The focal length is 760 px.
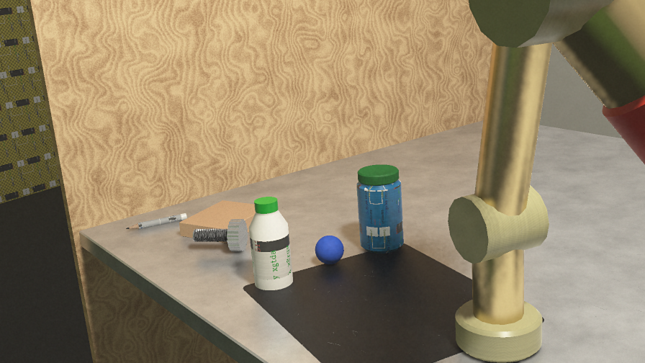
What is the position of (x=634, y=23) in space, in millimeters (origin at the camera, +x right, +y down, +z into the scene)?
(152, -77, 368)

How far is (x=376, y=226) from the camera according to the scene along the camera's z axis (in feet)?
3.439

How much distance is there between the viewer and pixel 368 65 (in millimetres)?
1558

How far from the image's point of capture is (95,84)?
122.5cm

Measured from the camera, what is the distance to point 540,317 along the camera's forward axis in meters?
0.787

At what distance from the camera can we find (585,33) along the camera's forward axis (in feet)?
1.227

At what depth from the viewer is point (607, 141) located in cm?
154.1

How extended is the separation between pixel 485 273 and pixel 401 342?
0.423ft

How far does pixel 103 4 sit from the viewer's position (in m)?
1.208

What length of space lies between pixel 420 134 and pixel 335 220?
21.23 inches

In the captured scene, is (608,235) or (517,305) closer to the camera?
(517,305)

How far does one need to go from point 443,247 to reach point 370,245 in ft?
0.343

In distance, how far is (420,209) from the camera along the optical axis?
1.233 metres

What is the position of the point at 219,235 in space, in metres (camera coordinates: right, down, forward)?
(-0.151, 0.079, 1.110)

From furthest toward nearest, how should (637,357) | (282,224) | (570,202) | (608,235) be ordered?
1. (570,202)
2. (608,235)
3. (282,224)
4. (637,357)

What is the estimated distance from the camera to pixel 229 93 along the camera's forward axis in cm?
137.6

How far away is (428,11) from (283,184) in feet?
1.714

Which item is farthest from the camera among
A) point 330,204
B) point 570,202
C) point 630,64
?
point 330,204

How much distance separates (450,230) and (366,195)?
0.270 metres

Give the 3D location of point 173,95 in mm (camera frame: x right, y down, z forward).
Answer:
(-258, -149, 1311)

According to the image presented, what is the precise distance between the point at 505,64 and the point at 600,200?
0.623m

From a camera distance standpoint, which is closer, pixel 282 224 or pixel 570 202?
pixel 282 224
